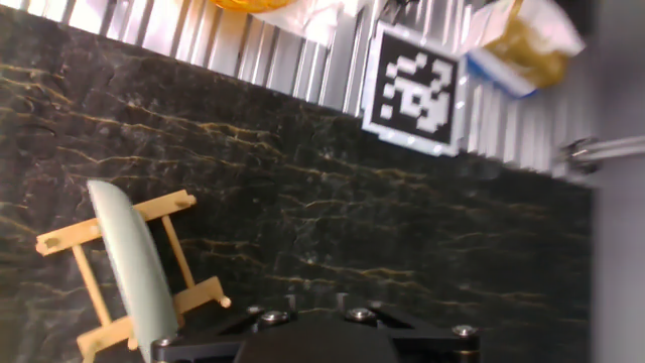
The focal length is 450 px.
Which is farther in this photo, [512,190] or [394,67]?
[512,190]

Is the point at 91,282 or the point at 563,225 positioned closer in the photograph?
the point at 91,282

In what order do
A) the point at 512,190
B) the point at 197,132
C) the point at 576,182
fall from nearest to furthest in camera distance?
the point at 197,132, the point at 512,190, the point at 576,182

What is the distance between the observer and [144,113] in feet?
1.766

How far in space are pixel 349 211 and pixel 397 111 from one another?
0.562ft

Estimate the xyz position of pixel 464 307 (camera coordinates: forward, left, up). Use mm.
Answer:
(695, -211, -197)

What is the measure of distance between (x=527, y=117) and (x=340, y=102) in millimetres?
366

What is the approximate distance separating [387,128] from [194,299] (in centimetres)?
35.5

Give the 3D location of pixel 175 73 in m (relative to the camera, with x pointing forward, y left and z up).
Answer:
(0.558, 0.183, 0.127)

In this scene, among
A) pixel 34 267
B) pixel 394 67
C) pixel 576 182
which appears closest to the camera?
pixel 34 267

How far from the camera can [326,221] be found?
621 millimetres

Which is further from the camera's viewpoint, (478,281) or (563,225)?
(563,225)

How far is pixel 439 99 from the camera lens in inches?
28.37

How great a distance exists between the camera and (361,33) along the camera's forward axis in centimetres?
68.0

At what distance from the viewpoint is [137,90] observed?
0.537 m

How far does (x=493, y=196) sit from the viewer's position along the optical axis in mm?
747

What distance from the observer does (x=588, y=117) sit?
86.7 centimetres

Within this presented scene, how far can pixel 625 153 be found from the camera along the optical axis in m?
0.746

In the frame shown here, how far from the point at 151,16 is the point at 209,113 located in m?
0.133

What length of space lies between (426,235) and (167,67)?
1.408 feet

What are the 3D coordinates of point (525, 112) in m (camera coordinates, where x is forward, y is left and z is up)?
(0.802, -0.351, 0.114)

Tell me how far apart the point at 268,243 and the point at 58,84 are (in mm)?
301

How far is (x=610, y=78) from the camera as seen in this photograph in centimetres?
100.9
